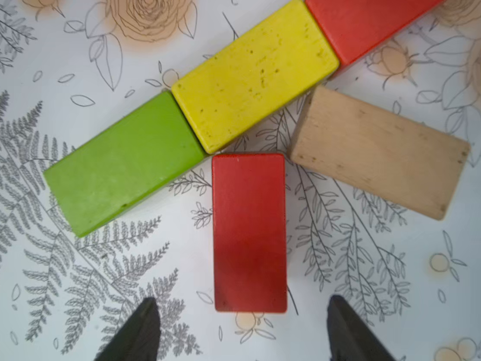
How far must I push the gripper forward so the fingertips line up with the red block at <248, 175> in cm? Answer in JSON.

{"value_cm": 3.5}

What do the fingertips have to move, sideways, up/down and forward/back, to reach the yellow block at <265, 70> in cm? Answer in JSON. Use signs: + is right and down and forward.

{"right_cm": 0.9, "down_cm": -6.2, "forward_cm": 5.0}

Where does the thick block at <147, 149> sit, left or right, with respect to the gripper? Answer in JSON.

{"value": "left"}

